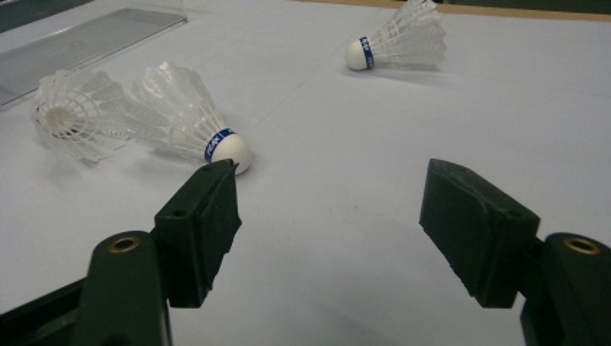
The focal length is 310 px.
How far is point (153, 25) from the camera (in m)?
0.43
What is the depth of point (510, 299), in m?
0.07
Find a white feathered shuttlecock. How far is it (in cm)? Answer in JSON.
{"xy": [175, 121], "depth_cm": 19.1}
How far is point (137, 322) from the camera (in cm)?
4.8
